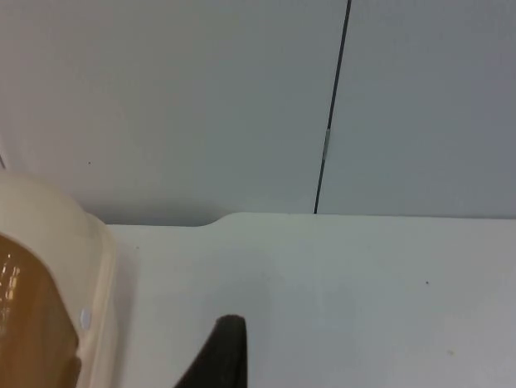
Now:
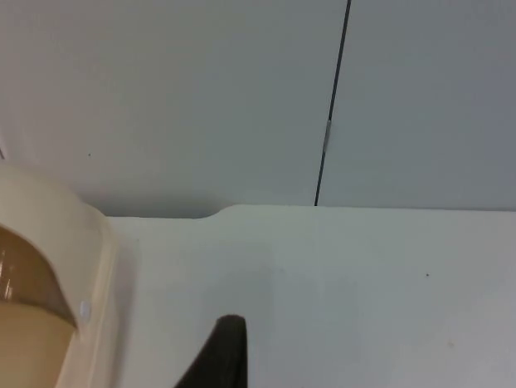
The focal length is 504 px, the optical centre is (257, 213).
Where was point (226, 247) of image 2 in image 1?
[225, 254]
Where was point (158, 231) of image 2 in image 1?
[157, 239]
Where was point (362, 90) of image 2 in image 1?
[360, 98]
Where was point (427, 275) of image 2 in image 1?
[427, 282]
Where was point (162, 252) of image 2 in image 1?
[161, 261]
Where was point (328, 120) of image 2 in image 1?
[328, 128]
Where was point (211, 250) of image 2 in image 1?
[211, 258]
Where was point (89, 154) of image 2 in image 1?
[88, 163]
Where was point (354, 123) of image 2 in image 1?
[353, 130]
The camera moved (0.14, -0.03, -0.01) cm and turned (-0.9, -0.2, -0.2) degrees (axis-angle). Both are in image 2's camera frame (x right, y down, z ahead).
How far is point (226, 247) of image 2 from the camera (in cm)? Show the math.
In image 1: (225, 254)
Lens distortion: small
With the camera's turn undone = (225, 254) rotated by (0.9, 0.2, 0.2) degrees = (227, 246)
Parallax in x = 227 − 226 = 1 px, too small to triangulate
Depth ≈ 64.7 cm
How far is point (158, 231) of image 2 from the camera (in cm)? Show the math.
In image 1: (157, 239)
Lens distortion: small
With the camera's turn undone = (157, 239) rotated by (0.9, 0.2, 0.2) degrees = (159, 231)
Parallax in x = 159 − 158 = 1 px, too small to triangulate
Depth ≈ 66.3 cm
